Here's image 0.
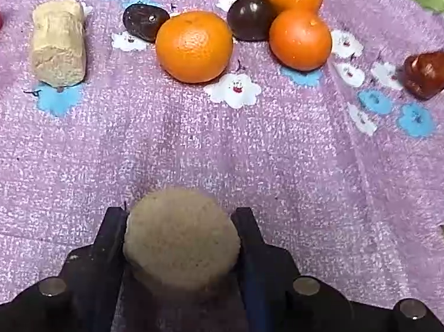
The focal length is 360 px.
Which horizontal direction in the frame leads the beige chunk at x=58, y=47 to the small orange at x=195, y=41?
right
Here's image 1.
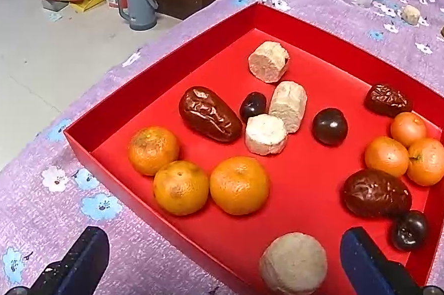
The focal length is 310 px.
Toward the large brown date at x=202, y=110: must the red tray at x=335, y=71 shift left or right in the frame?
left
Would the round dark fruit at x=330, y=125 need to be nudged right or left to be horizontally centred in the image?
left
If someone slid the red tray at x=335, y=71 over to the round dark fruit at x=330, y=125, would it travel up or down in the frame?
down
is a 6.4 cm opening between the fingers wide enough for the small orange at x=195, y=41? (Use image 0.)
Yes.
